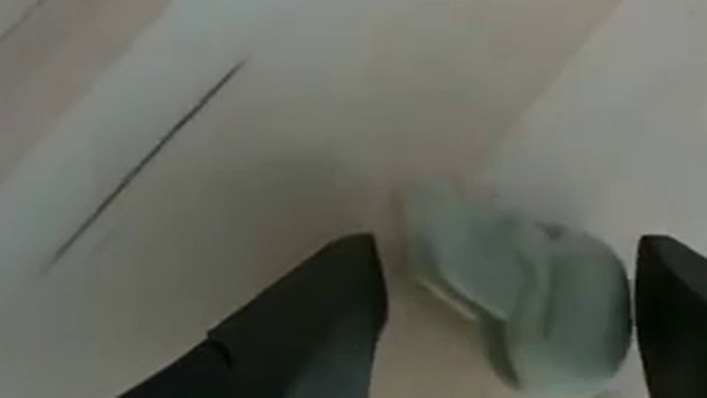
**Need depth of pixel column 658, row 112 from the camera.**
approximately 11 centimetres

**Depth of pixel column 196, row 107 from the viewer?**
approximately 10 centimetres

**Find the distance between pixel column 473, row 137 and pixel column 196, row 107.**
approximately 4 centimetres

**Give the depth of pixel column 505, row 33 relative to the camera.**
approximately 11 centimetres

